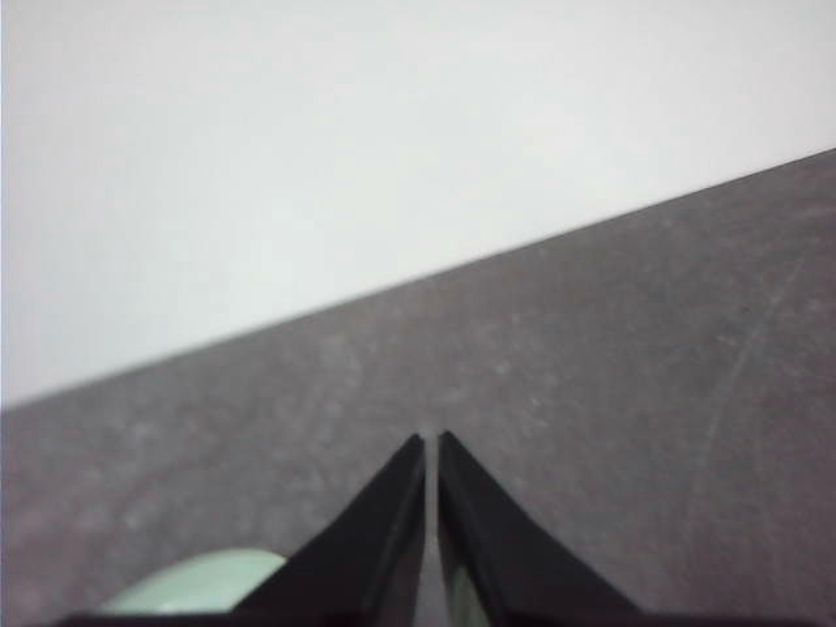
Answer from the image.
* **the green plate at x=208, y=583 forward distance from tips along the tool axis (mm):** 169
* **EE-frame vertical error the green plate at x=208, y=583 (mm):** 209 down
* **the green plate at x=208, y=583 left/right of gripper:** left
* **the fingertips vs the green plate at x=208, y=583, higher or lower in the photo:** higher
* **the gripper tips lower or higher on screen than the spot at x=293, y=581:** higher
